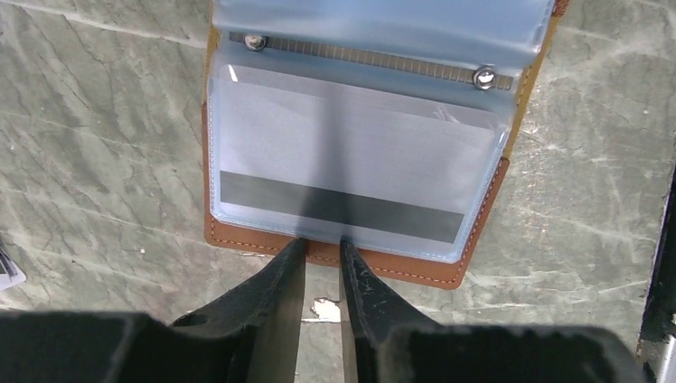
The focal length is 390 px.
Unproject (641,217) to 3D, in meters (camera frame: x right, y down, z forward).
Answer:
(0.109, 0.009, 0.139)

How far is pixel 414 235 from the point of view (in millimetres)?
139

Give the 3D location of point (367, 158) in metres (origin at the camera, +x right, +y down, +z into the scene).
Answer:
(0.009, -0.011, 0.126)

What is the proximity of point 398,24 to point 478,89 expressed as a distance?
32mm

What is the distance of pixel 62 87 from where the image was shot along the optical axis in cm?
14.2

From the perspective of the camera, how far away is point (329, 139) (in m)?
0.125

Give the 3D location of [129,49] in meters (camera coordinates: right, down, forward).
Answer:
(-0.071, -0.049, 0.134)

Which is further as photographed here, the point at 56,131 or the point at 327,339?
the point at 327,339

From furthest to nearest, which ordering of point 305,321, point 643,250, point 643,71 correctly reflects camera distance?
1. point 305,321
2. point 643,250
3. point 643,71

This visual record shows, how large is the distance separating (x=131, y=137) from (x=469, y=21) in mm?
124

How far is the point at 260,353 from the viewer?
6.6 cm

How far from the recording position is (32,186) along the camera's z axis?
0.530 feet

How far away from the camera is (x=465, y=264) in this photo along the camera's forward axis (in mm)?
149

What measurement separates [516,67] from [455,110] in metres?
0.022

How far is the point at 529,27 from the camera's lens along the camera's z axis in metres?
0.109

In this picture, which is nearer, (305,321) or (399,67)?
(399,67)

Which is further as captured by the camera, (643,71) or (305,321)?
(305,321)

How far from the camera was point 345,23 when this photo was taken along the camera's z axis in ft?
0.370

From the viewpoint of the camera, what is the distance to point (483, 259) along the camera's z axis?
15.2 centimetres

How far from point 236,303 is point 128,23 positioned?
10.4cm

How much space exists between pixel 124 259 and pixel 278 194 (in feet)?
0.288

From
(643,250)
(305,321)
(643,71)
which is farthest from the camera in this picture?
(305,321)

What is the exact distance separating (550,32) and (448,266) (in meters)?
0.085
